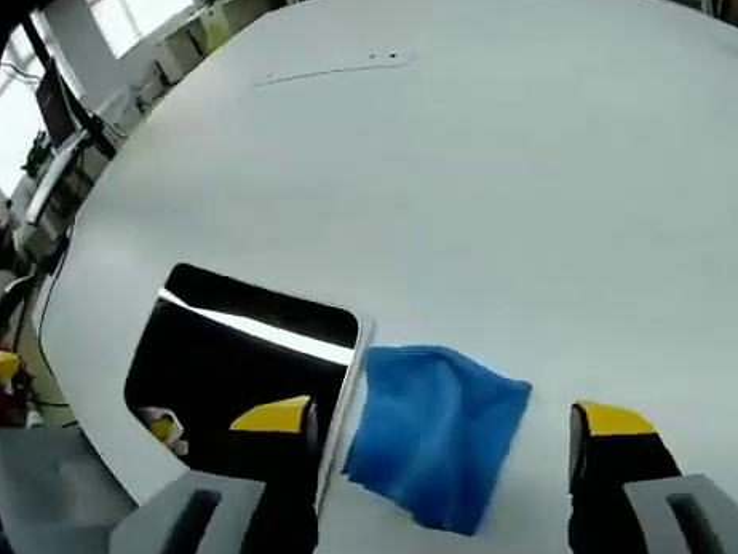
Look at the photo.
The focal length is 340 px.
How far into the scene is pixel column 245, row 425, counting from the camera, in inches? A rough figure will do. 3
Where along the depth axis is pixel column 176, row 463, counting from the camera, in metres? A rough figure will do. 0.20
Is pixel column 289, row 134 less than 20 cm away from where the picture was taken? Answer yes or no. No
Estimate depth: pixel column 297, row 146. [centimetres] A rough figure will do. 33
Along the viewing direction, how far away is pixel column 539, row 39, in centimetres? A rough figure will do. 34
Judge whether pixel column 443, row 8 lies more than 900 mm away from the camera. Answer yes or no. No
